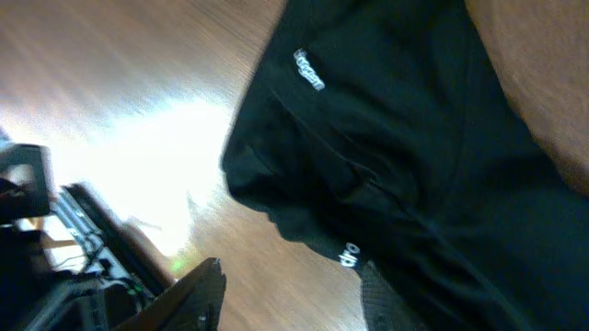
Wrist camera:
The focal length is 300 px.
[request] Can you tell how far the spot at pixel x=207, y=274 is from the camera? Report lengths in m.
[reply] approx. 0.085 meters
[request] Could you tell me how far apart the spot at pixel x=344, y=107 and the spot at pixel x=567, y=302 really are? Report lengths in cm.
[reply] approx. 21.0 centimeters
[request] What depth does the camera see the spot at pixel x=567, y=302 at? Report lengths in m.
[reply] approx. 0.207 meters
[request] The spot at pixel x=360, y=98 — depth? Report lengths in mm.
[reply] approx. 242 millimeters
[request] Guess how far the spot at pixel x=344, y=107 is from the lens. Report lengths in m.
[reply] approx. 0.247 meters
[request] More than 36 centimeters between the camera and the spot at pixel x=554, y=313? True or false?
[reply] false
